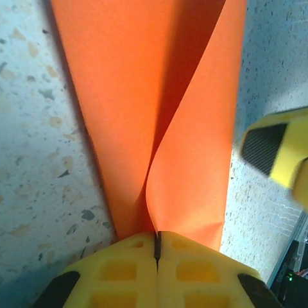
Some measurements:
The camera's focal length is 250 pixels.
How far must I push the gripper forward so the fingertips line up with the paper seen at <141, 96>? In cm, please. Digits only.

0.9

Give me the in-plane correction for aiming the gripper at the paper seen at <141, 96>. In cm, please. Digits only. Count right and down as positive.

(-0.5, -5.3)

